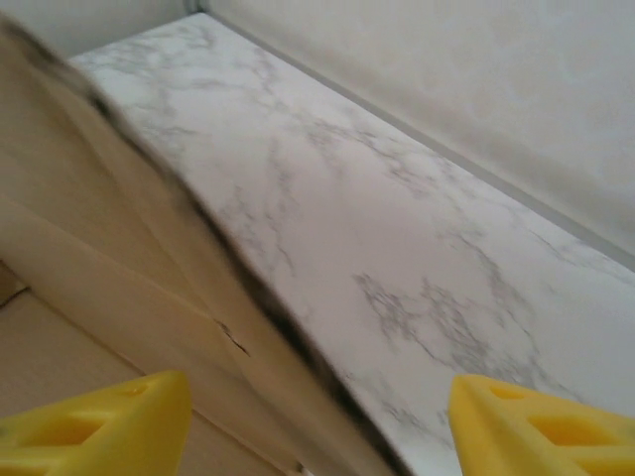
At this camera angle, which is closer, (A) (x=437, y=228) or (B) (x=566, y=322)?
(B) (x=566, y=322)

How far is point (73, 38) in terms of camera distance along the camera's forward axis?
23.59 inches

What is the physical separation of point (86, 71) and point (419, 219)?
0.503 metres

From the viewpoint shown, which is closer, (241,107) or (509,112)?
(509,112)

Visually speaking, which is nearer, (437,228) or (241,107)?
(437,228)

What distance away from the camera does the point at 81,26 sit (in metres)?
0.601

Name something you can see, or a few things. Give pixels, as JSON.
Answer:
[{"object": "paper box", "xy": [120, 258]}]

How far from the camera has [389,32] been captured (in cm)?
40.8

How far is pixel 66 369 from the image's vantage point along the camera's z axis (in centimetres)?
27.2

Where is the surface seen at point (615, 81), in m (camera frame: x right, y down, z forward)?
(0.214, -0.114, 0.277)

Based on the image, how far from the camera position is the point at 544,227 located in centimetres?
34.1

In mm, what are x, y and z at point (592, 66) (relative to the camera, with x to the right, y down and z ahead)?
(201, -128, 283)

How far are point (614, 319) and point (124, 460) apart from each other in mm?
335

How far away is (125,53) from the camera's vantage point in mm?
570

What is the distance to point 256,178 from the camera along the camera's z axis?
0.393 metres

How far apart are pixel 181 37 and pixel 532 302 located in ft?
1.961

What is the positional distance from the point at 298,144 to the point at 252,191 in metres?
0.082

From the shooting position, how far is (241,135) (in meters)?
0.437
